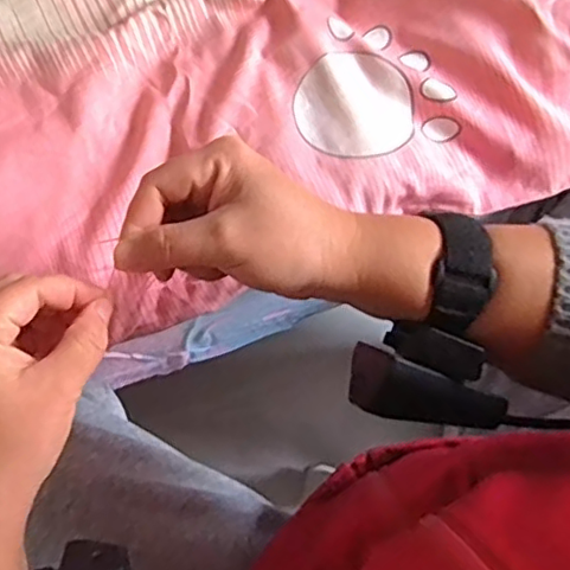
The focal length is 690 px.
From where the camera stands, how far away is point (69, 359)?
30.3 cm

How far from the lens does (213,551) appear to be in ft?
1.549

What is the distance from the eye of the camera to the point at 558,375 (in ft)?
1.170

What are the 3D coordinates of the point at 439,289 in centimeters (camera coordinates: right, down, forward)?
(7.0, 0.1, 33.1)

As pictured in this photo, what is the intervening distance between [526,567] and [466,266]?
13.0 cm

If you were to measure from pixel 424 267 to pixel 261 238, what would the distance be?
7.7 cm

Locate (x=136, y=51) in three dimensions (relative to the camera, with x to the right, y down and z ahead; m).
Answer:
(-0.102, -0.161, 0.451)

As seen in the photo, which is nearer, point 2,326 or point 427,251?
point 2,326

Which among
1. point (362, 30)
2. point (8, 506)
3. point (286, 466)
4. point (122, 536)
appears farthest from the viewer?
point (286, 466)

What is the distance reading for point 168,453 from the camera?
0.506 metres

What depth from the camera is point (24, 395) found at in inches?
11.35

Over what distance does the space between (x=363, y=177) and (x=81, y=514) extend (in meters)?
0.273

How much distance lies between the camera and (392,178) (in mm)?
448

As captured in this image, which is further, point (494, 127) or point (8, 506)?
point (494, 127)

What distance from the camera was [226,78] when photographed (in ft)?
1.474

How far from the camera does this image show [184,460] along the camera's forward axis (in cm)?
51.5

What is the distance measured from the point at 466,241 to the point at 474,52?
0.196 metres

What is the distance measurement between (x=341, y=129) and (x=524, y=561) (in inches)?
10.81

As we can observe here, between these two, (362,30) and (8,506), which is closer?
(8,506)

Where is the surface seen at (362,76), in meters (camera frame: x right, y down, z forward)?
(0.052, -0.141, 0.462)

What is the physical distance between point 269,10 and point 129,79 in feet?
0.365

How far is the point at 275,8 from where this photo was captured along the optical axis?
18.40 inches

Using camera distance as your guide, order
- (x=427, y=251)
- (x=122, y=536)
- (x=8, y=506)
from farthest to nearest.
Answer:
1. (x=122, y=536)
2. (x=427, y=251)
3. (x=8, y=506)
